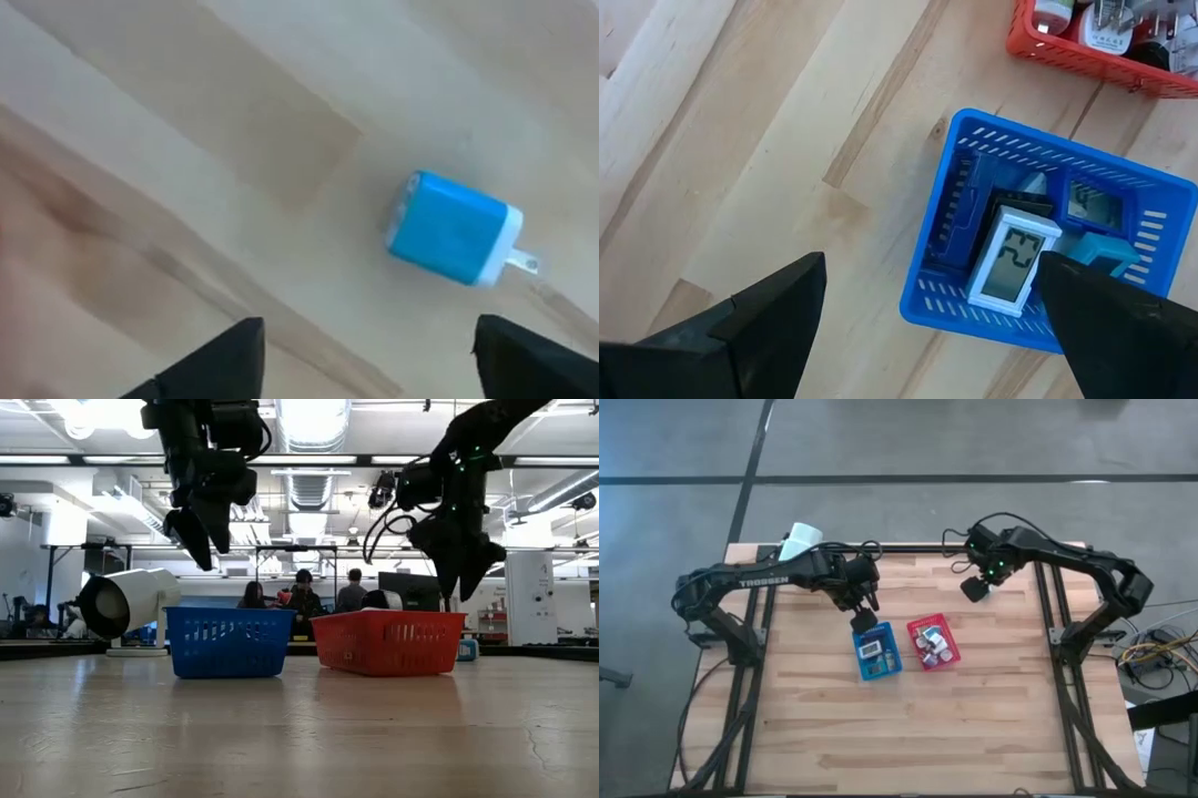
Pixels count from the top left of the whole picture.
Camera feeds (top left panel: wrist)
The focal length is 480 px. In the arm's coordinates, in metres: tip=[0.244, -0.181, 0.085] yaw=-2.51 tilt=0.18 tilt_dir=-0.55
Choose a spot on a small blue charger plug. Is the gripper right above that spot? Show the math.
Small blue charger plug: at (454, 229)
Where the gripper would land: (377, 263)
Offset right in the picture ≈ 0.026 m
Offset up in the picture ≈ 0.018 m
Picture right, in the arm's axes = (cos(yaw), sin(yaw)) = (cos(-2.51), sin(-2.51)) = (-0.807, -0.590)
Picture up, in the arm's axes = (-sin(yaw), cos(yaw)) = (0.590, -0.807)
Move = offset right · picture right + offset up · picture up = 0.026 · (-0.807, -0.590) + 0.018 · (0.590, -0.807) = (-0.010, -0.030) m
Goal = tip + move = (0.244, -0.181) + (-0.010, -0.030) = (0.234, -0.211) m
Length of the move = √((-0.010)² + (-0.030)²) = 0.032 m
Lined up (within 0.02 m)? 0.032 ≥ 0.02, so no
